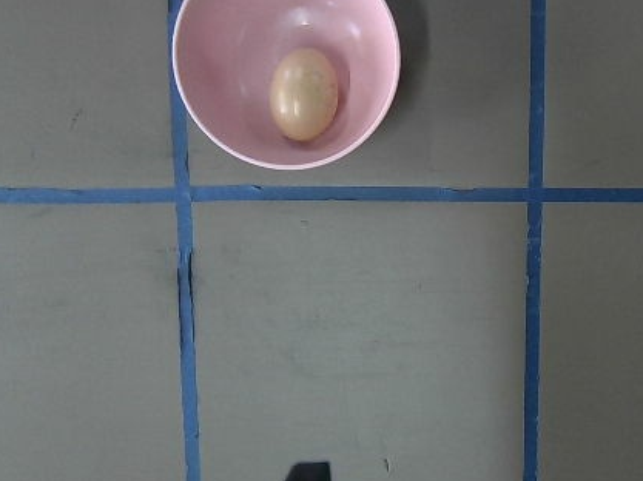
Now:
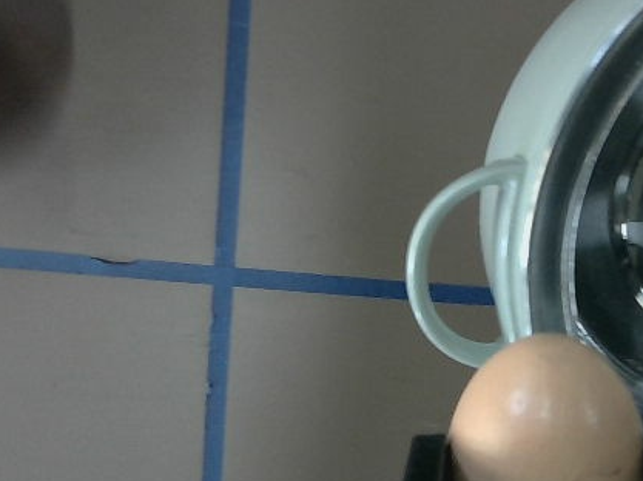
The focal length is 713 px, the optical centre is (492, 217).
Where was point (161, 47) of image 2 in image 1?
[487, 36]
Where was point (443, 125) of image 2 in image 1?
out of view
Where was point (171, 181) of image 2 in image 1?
[497, 129]
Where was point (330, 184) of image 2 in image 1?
[606, 120]
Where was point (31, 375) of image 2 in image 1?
[404, 280]
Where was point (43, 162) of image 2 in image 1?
[412, 124]
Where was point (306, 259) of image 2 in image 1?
[591, 177]
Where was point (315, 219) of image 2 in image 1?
[596, 147]
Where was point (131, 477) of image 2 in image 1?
[474, 354]
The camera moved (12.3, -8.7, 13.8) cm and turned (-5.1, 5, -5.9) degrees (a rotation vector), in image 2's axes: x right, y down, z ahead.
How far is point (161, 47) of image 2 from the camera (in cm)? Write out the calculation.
Match in image 1: (487, 36)
Lens distortion: small
With the camera's turn undone = (487, 36) rotated by (5.1, -5, 5.9) degrees = (446, -37)
Parallax in x = 446 - 161 = 285 px
Pixels from centre = 446 - 492 = -46 px
Depth = (focal length * move right - pixels from centre * move ahead) / parallax = (713 * 12.3 - (-46) * 13.8) / 285 = (8769.9 - (-634.8)) / 285 = 9404.7 / 285 = 33.0 cm
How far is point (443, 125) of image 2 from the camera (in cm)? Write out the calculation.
Match in image 1: out of view, so can't triangulate
Depth by eye: about 34.7 cm
